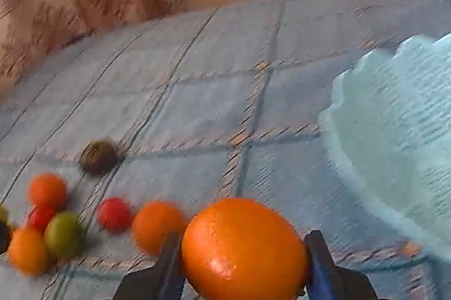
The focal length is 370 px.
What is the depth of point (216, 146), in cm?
32.3
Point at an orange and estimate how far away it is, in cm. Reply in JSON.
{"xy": [244, 255], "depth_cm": 10.1}
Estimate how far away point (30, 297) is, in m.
0.235
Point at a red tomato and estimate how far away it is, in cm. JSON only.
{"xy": [114, 215], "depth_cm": 26.5}
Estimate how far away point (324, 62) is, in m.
0.383
